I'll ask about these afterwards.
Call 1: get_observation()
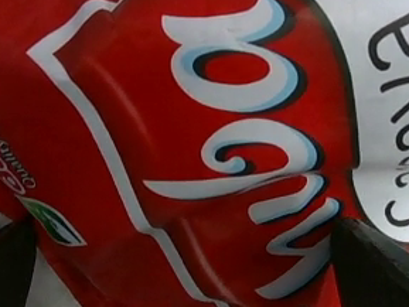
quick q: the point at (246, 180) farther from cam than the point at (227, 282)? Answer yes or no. No.
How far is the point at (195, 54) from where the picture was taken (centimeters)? Approximately 9.7 centimetres.
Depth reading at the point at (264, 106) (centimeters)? Approximately 10.4 centimetres.
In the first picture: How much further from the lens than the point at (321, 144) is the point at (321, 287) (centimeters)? Approximately 3.1 centimetres.
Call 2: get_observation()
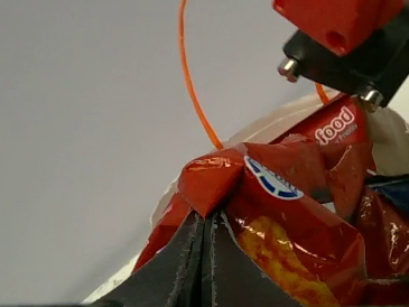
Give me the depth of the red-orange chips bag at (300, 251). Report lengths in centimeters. Approximately 13.3 centimetres.
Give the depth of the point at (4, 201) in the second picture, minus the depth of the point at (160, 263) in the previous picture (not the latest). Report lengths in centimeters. 34.1 centimetres.
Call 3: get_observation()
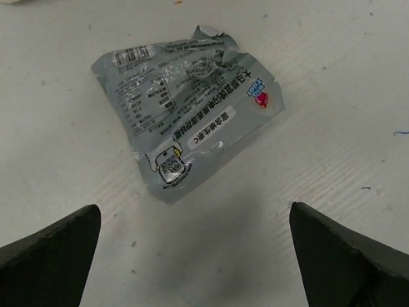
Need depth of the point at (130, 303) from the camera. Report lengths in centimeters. Approximately 18.5 centimetres.
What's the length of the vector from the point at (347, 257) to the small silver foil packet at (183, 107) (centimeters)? Approximately 11.8 centimetres.
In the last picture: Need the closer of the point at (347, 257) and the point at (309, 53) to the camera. The point at (347, 257).
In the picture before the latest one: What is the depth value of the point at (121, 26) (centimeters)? Approximately 42.9 centimetres.
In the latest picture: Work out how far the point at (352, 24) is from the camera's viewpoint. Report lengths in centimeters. Approximately 19.5 centimetres.
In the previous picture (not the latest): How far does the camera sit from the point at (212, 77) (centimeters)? Approximately 51.9 centimetres.
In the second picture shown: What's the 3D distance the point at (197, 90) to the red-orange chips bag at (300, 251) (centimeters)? Approximately 40.1 centimetres.
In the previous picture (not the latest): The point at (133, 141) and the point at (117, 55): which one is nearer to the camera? The point at (117, 55).
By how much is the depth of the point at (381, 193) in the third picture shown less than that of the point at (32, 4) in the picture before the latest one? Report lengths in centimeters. 19.3 centimetres.
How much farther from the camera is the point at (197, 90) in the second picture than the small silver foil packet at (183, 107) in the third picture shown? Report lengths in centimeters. 33.9 centimetres.
